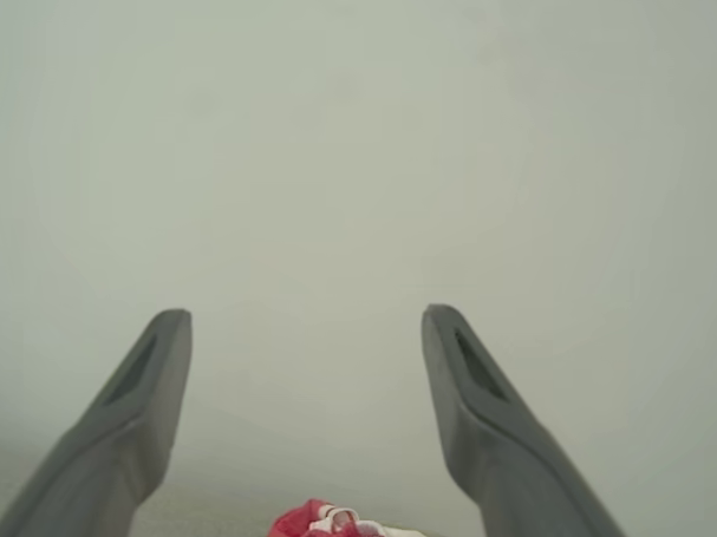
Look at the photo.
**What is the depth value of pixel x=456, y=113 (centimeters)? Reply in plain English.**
Pixel x=456, y=113 sits 54.9 centimeters from the camera.

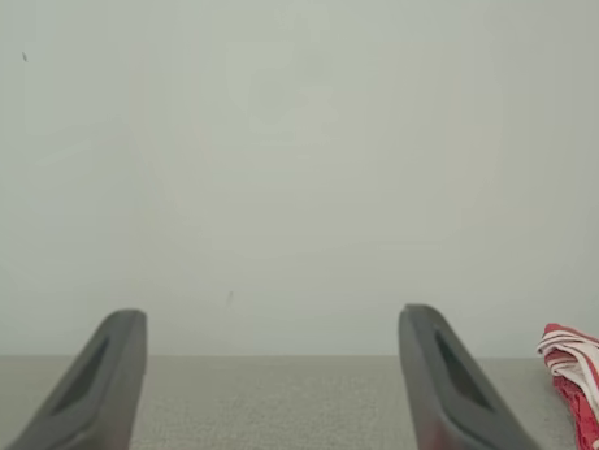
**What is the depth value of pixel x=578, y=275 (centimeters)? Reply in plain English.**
Pixel x=578, y=275 sits 63.6 centimeters from the camera.

